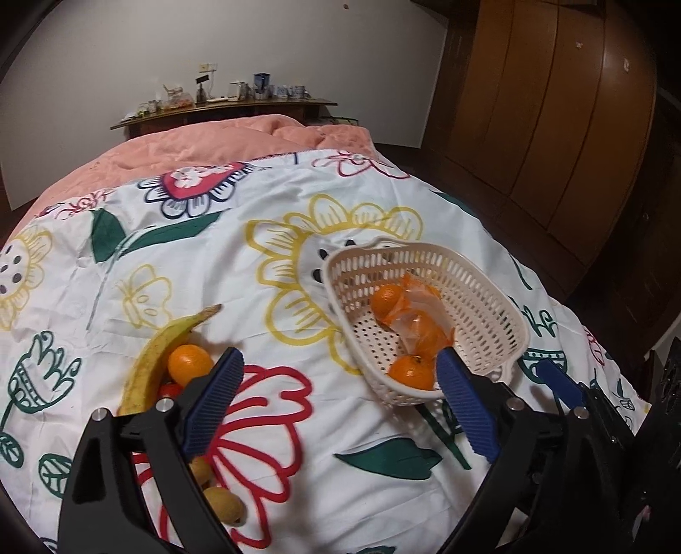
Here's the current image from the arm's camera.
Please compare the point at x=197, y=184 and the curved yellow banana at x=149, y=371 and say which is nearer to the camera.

curved yellow banana at x=149, y=371

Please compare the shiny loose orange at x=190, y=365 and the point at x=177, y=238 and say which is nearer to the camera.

shiny loose orange at x=190, y=365

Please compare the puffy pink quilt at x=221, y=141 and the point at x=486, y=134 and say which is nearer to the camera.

puffy pink quilt at x=221, y=141

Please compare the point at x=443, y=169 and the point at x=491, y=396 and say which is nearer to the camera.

point at x=491, y=396

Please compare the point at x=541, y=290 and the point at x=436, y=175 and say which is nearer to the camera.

point at x=541, y=290

